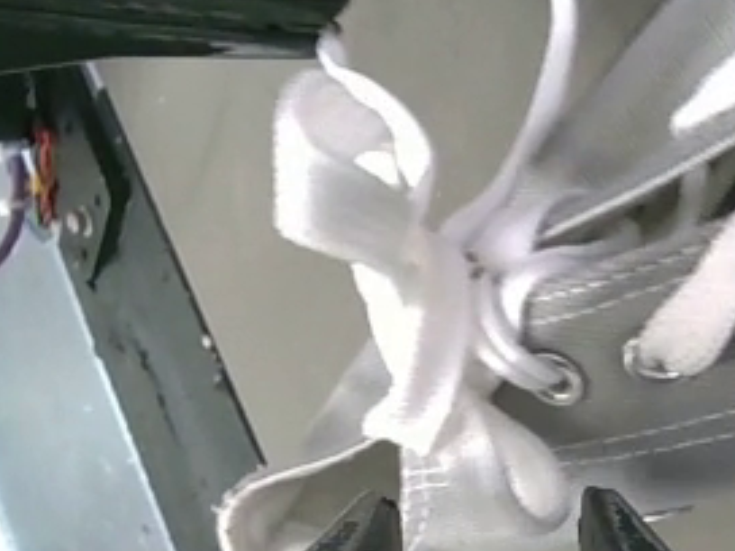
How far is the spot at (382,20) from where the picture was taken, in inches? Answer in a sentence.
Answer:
The camera sees the spot at (382,20) at a depth of 11.1 in.
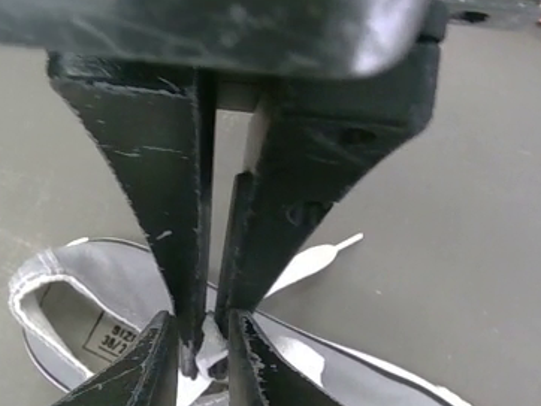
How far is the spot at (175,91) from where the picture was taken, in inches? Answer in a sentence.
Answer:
The camera sees the spot at (175,91) at a depth of 3.2 in.
